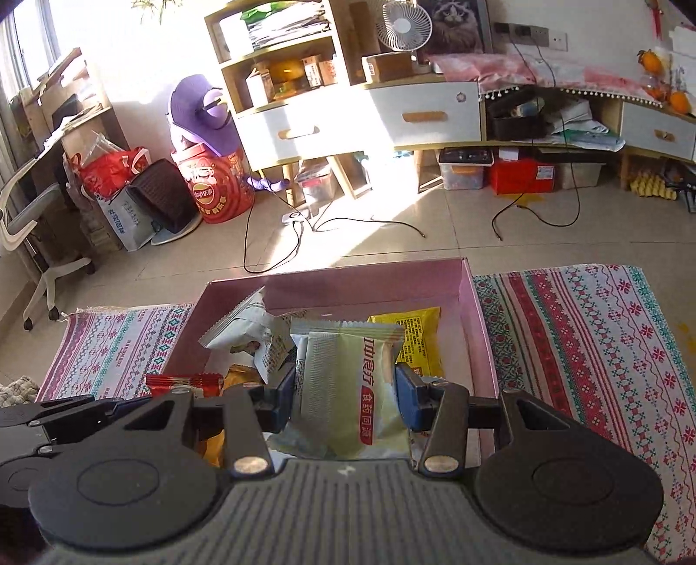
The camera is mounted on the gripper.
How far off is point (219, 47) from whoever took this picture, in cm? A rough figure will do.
73 centimetres
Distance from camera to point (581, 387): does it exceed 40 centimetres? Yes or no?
No
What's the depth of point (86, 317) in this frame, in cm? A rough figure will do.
39 centimetres
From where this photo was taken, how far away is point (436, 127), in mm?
862 millimetres
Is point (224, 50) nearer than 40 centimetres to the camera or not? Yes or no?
No
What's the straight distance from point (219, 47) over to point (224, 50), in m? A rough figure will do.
0.02 metres
